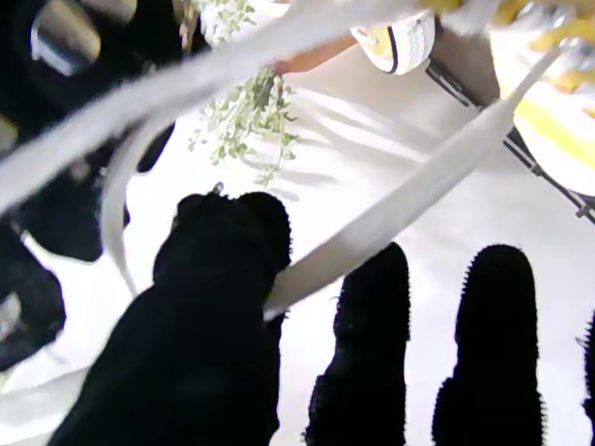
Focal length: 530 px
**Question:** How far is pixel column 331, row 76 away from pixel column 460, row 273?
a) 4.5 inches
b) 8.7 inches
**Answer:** b

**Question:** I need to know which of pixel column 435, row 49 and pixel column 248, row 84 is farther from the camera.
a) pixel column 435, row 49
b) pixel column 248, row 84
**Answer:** b

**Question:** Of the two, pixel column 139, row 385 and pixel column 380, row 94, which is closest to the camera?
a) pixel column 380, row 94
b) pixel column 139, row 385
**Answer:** b

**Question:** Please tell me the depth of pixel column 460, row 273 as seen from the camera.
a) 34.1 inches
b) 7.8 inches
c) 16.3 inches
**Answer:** c

